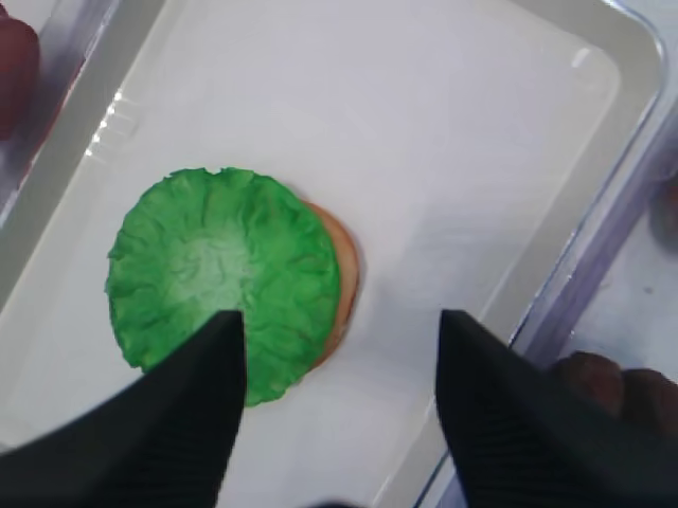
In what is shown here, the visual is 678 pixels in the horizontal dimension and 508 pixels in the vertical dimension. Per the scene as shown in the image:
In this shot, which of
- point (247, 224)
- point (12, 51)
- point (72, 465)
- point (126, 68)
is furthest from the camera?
point (126, 68)

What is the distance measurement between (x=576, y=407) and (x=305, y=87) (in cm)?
22.7

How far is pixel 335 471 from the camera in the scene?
0.283 metres

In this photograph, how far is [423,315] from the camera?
27.5 centimetres

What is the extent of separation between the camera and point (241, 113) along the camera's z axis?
0.274 metres

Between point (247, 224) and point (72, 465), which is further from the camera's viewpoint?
point (247, 224)

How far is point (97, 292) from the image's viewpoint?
284 mm

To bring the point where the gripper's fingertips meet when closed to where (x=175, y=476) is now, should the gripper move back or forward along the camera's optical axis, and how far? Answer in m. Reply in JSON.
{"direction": "back", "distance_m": 0.047}

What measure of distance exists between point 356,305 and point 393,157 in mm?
81

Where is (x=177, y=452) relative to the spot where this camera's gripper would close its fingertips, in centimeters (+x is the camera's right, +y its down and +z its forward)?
(-2.3, 0.6, -4.7)

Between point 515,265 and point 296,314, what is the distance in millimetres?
130

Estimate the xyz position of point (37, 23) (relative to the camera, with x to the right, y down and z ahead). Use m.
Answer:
(-0.159, -0.112, 0.272)

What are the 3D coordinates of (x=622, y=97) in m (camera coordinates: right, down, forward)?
(0.138, -0.069, 0.257)

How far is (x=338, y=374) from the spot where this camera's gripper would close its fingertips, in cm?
16.4

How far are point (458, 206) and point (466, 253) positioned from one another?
2.5 centimetres

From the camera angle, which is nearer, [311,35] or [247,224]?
[247,224]

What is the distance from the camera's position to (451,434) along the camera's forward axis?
10.9 centimetres

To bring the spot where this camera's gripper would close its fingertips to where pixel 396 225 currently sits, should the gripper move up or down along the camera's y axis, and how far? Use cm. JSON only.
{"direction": "up", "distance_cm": 3.2}

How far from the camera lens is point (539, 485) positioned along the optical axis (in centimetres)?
6.6

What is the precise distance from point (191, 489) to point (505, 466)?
49 millimetres

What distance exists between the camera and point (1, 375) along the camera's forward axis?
0.953ft

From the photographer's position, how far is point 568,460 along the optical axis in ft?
0.203

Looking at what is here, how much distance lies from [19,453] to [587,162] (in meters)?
0.263

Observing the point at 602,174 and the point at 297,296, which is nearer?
the point at 297,296

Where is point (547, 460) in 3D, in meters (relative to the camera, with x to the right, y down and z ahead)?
(0.025, 0.027, 0.064)

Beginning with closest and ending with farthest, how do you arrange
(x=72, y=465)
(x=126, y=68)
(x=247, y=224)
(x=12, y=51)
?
(x=72, y=465)
(x=247, y=224)
(x=12, y=51)
(x=126, y=68)

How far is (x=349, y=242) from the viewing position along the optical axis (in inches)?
10.45
